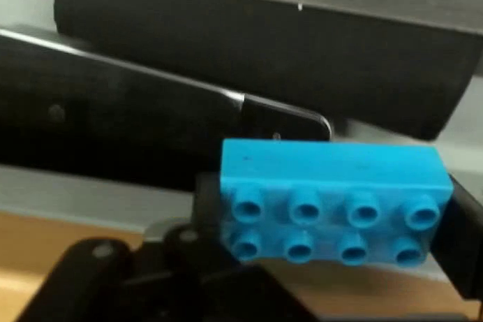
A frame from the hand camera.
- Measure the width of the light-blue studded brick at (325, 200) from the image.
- About 3.6 centimetres.
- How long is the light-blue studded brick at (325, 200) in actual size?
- My estimate is 6.5 centimetres.
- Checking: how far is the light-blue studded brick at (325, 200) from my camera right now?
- About 14.8 centimetres from the camera.
